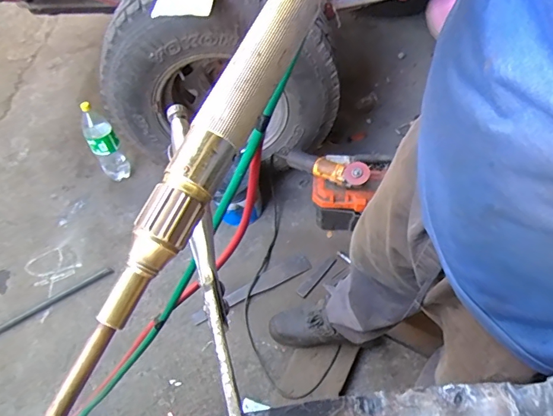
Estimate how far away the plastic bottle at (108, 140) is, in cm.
156.7
